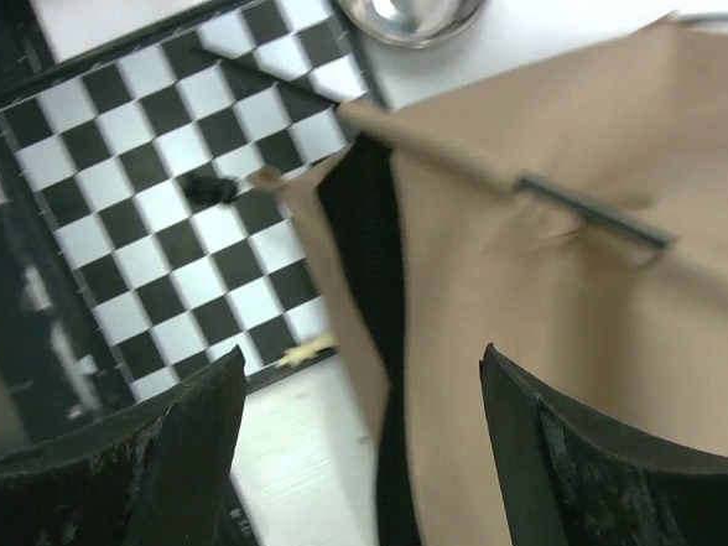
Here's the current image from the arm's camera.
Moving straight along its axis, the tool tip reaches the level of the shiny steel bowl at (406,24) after 15.1 in.
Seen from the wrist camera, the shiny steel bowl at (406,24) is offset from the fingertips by 1.2 in right.
